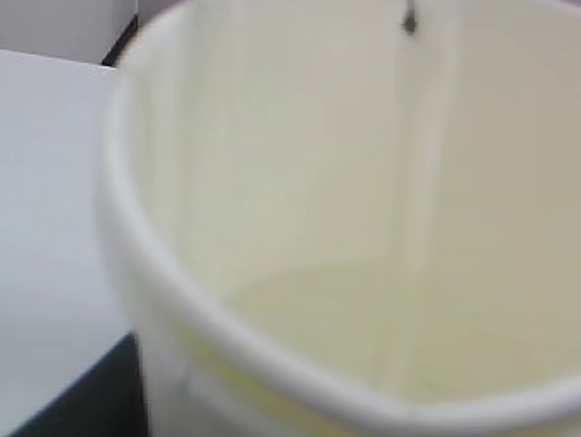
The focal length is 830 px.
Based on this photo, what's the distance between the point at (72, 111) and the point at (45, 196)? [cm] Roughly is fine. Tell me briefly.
The 3D distance between the point at (72, 111) and the point at (45, 196) comes to 8 centimeters.

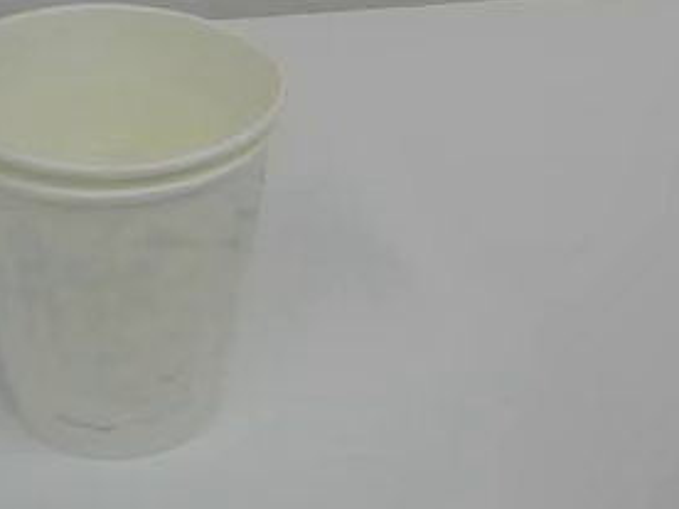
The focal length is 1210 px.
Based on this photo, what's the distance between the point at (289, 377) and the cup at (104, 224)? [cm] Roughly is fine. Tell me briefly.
The 3D distance between the point at (289, 377) and the cup at (104, 224) comes to 9 centimeters.

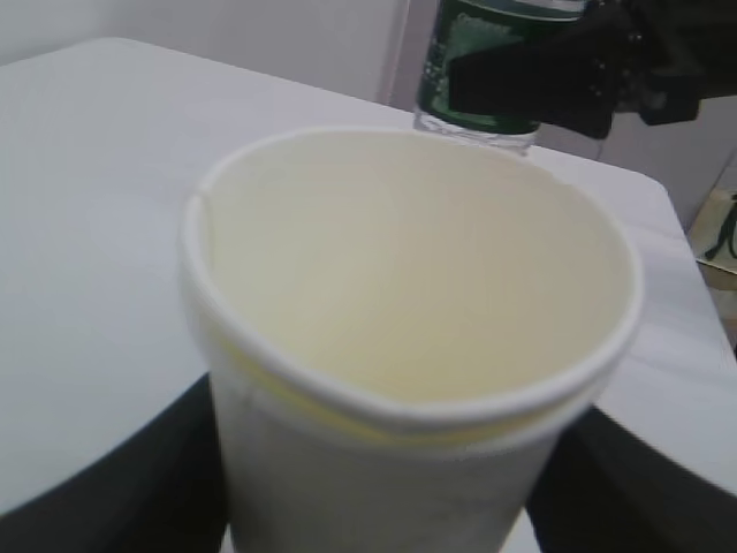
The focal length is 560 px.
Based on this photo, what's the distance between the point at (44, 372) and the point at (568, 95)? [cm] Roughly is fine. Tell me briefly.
The 3D distance between the point at (44, 372) and the point at (568, 95) comes to 24 centimeters.

